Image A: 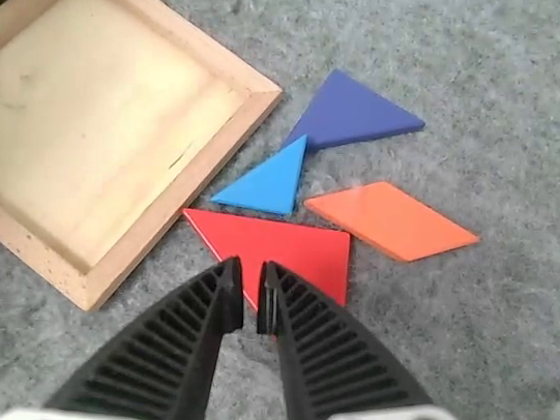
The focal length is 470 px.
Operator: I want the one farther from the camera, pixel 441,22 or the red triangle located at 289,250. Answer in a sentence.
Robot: Comparing pixel 441,22 with the red triangle located at 289,250, the object at greater depth is pixel 441,22.
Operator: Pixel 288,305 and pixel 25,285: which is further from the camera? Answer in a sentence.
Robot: Out of pixel 288,305 and pixel 25,285, the one further from the camera is pixel 25,285.
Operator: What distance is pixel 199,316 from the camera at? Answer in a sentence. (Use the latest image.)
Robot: The distance from the camera to pixel 199,316 is 4.4 in.
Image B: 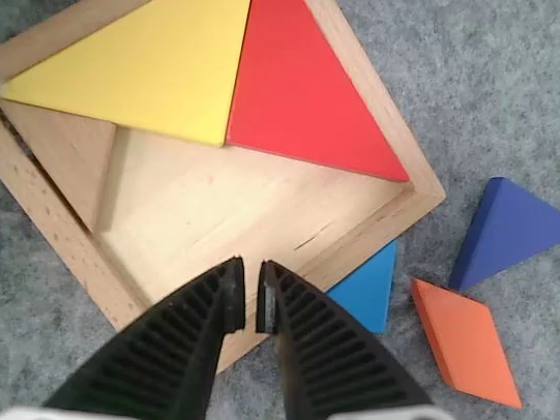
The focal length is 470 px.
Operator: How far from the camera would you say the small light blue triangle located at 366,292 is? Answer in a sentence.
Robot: Judging by eye, the small light blue triangle located at 366,292 is 6.6 in from the camera.
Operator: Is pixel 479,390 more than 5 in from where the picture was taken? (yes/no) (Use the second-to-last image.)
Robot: Yes
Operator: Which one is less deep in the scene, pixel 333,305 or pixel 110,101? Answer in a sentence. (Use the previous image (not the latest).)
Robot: Out of pixel 333,305 and pixel 110,101, closest to the camera is pixel 333,305.
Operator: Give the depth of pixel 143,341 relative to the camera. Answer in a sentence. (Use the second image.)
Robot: The range from the camera to pixel 143,341 is 3.8 in.
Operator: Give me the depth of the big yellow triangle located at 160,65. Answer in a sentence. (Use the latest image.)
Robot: From where the picture was taken, the big yellow triangle located at 160,65 is about 5.8 in away.
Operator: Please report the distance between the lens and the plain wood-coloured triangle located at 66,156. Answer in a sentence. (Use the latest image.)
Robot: The camera depth at the plain wood-coloured triangle located at 66,156 is 5.7 in.
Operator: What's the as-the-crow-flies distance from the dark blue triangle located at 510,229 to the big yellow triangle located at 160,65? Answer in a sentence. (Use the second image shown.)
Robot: The Euclidean distance from the dark blue triangle located at 510,229 to the big yellow triangle located at 160,65 measures 5.7 in.
